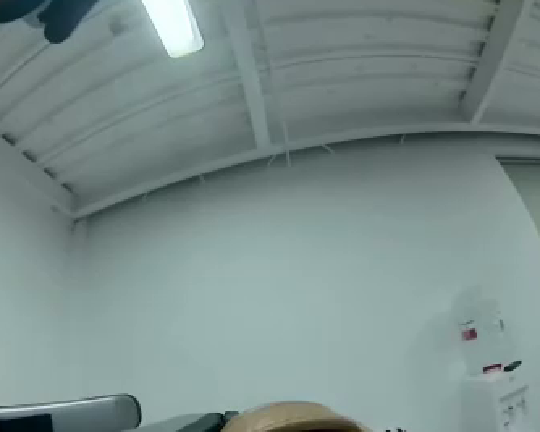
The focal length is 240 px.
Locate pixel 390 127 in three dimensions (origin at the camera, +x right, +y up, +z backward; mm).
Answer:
(879, 677, -1825)

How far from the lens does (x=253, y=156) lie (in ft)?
6.27

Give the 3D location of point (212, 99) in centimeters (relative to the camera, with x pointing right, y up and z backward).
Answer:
(-35.9, 80.5, -166.3)

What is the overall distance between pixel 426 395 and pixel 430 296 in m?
0.59

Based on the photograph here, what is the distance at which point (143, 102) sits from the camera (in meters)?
1.54

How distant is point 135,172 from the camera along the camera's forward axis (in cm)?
196.5

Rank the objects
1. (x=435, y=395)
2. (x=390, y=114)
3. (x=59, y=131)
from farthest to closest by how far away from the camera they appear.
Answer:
(x=390, y=114)
(x=59, y=131)
(x=435, y=395)

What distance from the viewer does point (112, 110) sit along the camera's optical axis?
1.51m

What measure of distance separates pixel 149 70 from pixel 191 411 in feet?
7.13

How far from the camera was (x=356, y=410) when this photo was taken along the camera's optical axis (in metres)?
1.09

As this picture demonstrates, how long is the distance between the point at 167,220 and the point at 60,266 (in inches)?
43.04

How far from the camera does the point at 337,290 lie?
146.1 cm

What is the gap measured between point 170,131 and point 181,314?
1342 millimetres

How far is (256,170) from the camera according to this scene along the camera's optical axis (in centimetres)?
199.8

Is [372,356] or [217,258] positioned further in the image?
[217,258]

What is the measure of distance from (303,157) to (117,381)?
7.312ft

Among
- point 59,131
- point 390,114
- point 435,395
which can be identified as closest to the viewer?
point 435,395

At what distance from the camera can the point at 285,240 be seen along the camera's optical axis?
166.7 cm

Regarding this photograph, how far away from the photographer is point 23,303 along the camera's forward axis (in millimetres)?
1175

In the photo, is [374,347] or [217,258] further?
[217,258]

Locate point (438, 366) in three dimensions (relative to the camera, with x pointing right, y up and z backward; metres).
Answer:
(1.046, -0.787, -1.158)

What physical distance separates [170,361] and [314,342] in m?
0.96
